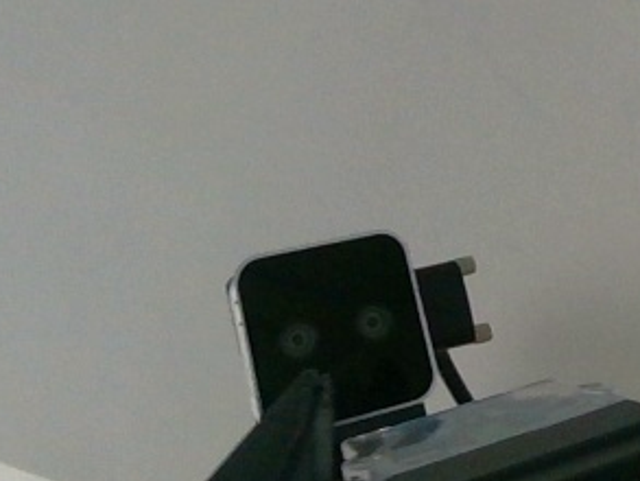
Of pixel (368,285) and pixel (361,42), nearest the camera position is pixel (368,285).
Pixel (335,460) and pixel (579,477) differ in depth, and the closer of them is pixel (579,477).
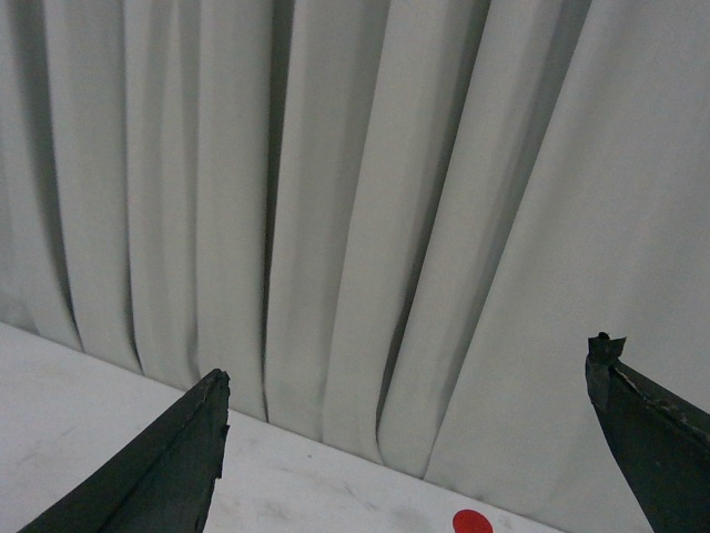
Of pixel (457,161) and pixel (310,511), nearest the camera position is pixel (457,161).
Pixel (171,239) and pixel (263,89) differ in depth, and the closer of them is pixel (263,89).
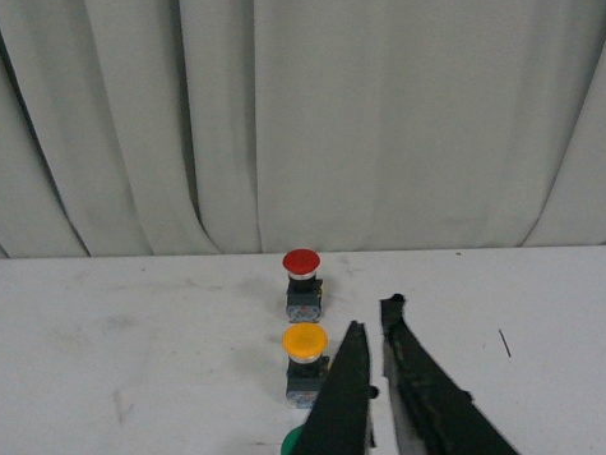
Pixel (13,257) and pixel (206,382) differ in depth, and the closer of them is pixel (206,382).
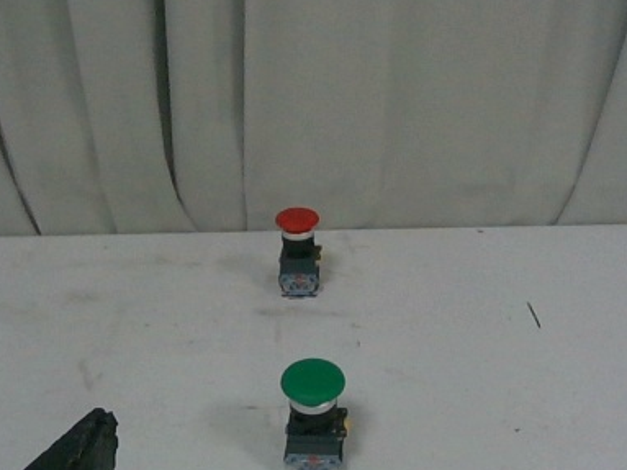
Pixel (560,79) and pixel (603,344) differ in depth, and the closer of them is pixel (603,344).
